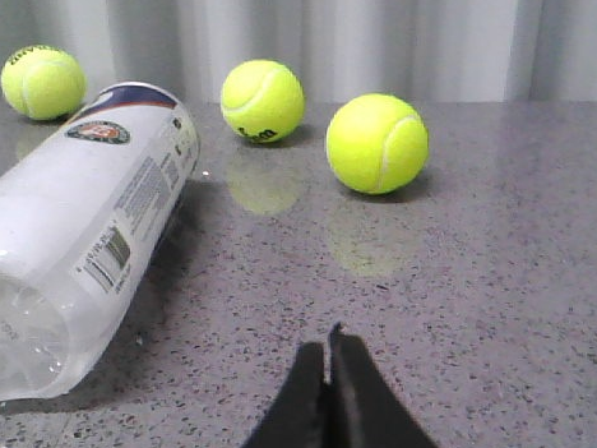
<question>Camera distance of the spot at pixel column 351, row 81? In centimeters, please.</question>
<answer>63.5</answer>
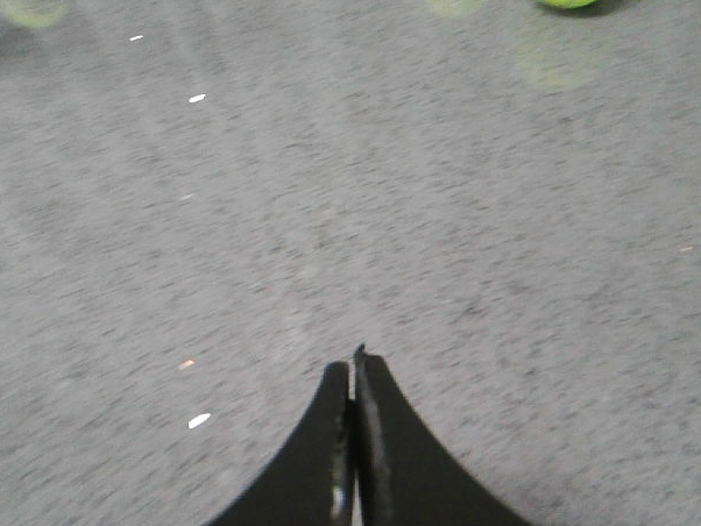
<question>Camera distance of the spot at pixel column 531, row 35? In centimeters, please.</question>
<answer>36.8</answer>
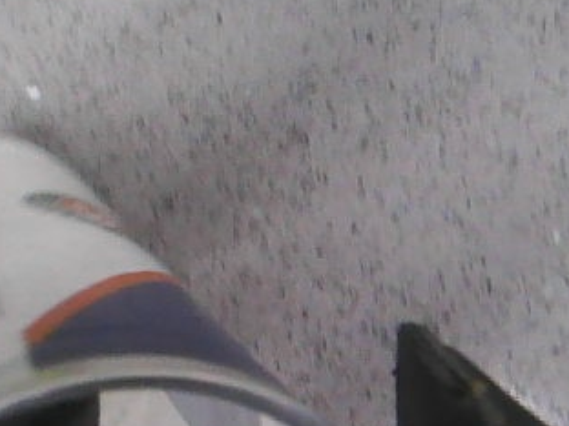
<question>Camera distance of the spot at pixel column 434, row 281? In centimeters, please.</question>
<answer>29.5</answer>
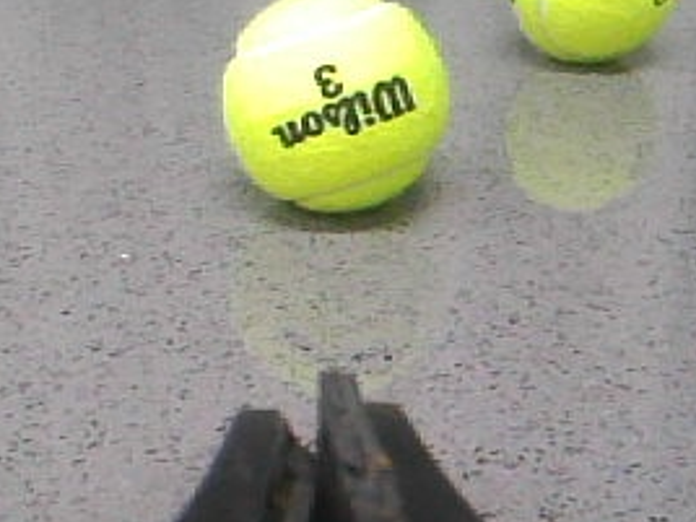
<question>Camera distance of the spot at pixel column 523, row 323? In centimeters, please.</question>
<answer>32.9</answer>
